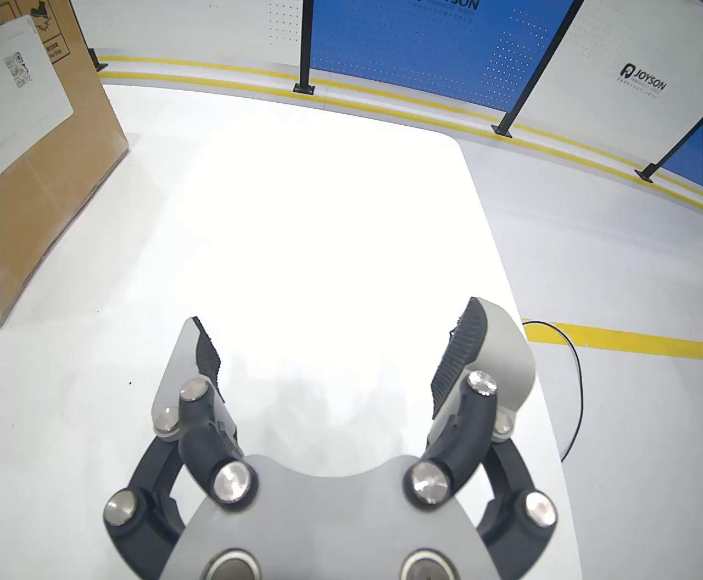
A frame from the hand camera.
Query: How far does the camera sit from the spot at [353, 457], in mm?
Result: 170 millimeters
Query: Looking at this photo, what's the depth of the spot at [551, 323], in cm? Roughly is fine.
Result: 101 centimeters
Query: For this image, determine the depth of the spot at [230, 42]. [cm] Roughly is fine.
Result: 161 centimeters
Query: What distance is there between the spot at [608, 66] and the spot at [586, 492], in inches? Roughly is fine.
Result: 93 inches
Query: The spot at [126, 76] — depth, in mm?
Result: 1584 millimeters
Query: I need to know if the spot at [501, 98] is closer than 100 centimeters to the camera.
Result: no
